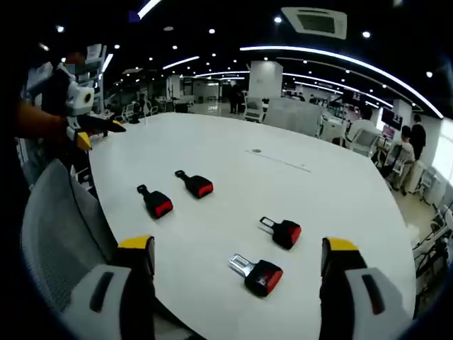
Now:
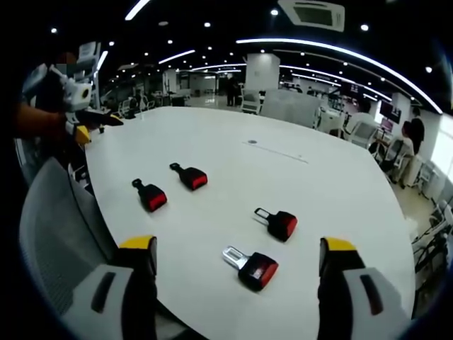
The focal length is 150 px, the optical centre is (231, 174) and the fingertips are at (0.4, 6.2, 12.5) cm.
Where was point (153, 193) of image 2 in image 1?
[159, 199]
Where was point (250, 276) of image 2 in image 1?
[256, 282]
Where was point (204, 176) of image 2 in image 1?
[210, 184]
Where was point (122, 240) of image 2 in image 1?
[120, 240]
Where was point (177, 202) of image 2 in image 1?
[182, 209]
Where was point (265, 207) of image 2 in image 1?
[270, 216]
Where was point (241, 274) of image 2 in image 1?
[247, 281]
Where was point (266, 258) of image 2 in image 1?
[271, 266]
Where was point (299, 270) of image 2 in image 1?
[302, 277]
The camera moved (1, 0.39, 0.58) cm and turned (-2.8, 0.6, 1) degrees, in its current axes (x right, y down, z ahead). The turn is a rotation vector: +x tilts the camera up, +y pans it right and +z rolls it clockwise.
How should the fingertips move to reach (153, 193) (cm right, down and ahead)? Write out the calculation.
Same point in image 1: (159, 199)
Lens distortion: small
Corrected for the turn = (159, 199) rotated by (2.8, -0.6, -1) degrees = (158, 193)
Disparity in x = 158 - 153 = 5 px, too small to triangulate
Estimated depth ≈ 30.1 cm
Right of the camera ≈ -17.5 cm
Down from the camera ≈ 4.3 cm
Offset = (right, down, depth) - fingertips = (-17.5, 4.3, 30.1) - (0.4, 6.2, 12.5) = (-17.9, -1.9, 17.6) cm
Between the fingers? no
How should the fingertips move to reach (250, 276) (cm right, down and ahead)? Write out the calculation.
Same point in image 1: (256, 282)
Lens distortion: too large to triangulate
Estimated depth ≈ 17.4 cm
Right of the camera ≈ 2.7 cm
Down from the camera ≈ 14.4 cm
Offset = (right, down, depth) - fingertips = (2.7, 14.4, 17.4) - (0.4, 6.2, 12.5) = (2.3, 8.2, 4.9) cm
Between the fingers? no
